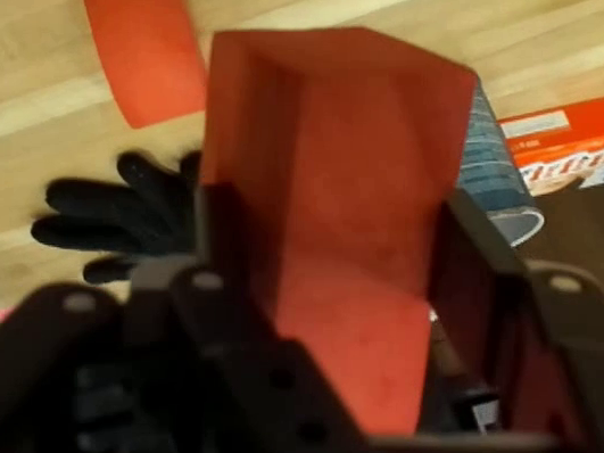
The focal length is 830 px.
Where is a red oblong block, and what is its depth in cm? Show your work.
Pixel: (143, 34)
Edges: (100, 62), (194, 33)
Size in the image = √((194 - 100)² + (62 - 33)²) = 98 px
True size ≈ 3.8 cm
Depth = focal length · true size / size in the image = 830 · 3.8 / 98 = 32.2 cm
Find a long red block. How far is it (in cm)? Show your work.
Pixel: (336, 103)
Edges: (208, 203), (431, 241)
Size in the image = √((431 - 208)² + (241 - 203)²) = 226 px
True size ≈ 4.2 cm
Depth = focal length · true size / size in the image = 830 · 4.2 / 226 = 15.4 cm
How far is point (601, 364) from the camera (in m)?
0.10
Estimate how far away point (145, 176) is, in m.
0.45
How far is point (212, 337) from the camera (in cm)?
10.7
